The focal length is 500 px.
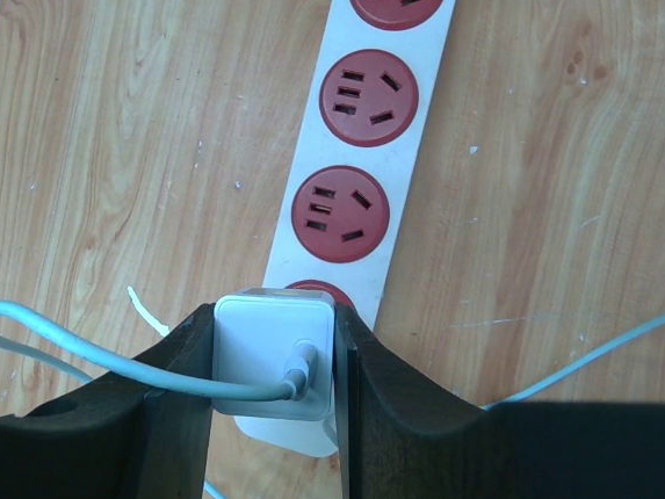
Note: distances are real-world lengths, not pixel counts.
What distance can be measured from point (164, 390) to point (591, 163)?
0.20m

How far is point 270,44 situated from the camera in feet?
0.73

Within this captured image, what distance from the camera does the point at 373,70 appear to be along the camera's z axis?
18.7cm

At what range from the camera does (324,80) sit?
19.0cm

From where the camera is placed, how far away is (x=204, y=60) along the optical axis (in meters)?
0.22

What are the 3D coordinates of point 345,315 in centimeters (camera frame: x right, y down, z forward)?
(0.3, 1.7, 13.3)

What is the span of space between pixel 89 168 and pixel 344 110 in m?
0.13

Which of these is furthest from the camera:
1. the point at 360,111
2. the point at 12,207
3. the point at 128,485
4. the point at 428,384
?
the point at 12,207

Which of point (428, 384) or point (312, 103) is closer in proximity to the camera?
point (428, 384)

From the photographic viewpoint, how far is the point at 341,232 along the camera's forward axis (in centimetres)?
18.8

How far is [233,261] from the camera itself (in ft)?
0.73

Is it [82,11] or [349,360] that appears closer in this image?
[349,360]

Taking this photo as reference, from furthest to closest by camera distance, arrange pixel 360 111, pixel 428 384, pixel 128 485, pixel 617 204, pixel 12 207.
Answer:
pixel 12 207 → pixel 617 204 → pixel 360 111 → pixel 428 384 → pixel 128 485

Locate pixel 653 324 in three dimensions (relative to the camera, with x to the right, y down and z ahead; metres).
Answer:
(0.129, 0.030, 0.209)

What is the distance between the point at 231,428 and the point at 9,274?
0.13m

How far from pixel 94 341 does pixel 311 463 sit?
0.379 ft

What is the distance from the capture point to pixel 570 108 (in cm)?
21.2

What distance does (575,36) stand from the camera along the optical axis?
0.697ft

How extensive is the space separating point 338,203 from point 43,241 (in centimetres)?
14.8

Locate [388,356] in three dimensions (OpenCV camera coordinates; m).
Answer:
(0.011, 0.022, 0.102)

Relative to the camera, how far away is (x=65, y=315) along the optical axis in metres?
0.23

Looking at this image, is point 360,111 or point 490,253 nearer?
point 360,111

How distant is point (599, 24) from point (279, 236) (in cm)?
15.7
